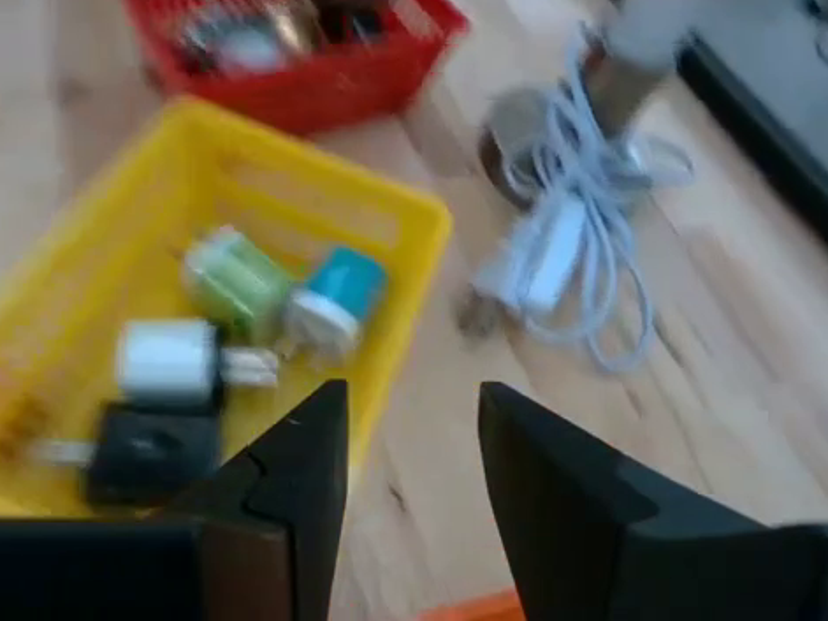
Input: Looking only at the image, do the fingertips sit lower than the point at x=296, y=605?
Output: No
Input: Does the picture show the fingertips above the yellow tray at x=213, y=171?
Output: No
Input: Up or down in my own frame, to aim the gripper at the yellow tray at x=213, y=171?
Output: Up
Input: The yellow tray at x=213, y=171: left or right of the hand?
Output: Left
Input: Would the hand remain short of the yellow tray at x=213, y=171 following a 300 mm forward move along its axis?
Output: No
